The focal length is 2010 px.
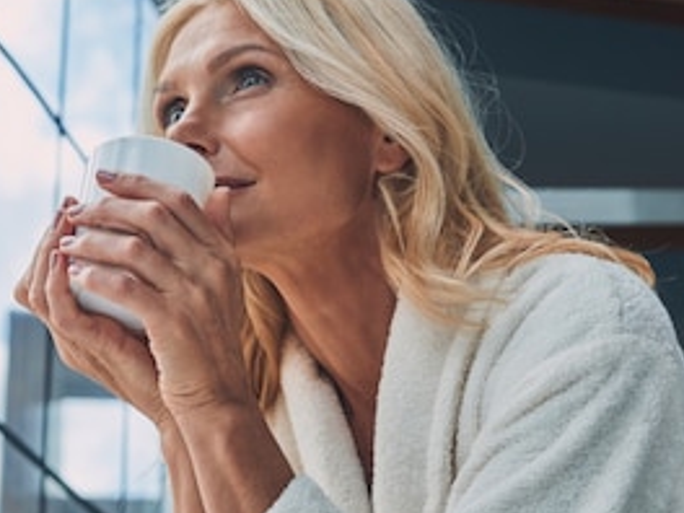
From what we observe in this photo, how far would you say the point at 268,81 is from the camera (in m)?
1.55

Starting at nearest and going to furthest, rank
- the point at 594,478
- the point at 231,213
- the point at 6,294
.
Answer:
the point at 594,478, the point at 231,213, the point at 6,294

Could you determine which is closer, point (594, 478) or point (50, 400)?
point (594, 478)

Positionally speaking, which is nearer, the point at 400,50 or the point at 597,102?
the point at 400,50

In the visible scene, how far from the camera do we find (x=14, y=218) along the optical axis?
321cm

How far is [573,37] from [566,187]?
0.49m

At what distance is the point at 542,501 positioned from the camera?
1.24 m

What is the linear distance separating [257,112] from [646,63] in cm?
329

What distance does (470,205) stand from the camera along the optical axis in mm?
1608

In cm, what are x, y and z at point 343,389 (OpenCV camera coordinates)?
(0, 11, 160)

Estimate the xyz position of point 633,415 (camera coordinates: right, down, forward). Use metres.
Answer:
(0.18, 0.10, 1.29)

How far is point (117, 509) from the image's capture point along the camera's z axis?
365 cm

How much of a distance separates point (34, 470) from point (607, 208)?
2.29 metres

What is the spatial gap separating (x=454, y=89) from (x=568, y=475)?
0.45 metres

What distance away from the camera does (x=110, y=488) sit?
361 centimetres

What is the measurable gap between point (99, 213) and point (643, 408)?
0.37 metres

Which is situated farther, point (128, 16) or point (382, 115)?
point (128, 16)

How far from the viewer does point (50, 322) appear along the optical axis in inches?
52.9

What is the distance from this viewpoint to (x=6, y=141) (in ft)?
10.5

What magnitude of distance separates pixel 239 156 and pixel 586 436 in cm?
38

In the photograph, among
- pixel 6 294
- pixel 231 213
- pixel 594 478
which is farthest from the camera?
pixel 6 294

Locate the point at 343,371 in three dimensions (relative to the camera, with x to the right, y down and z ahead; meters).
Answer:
(0.00, 0.09, 1.60)

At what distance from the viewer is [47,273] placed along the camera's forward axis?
4.42 ft
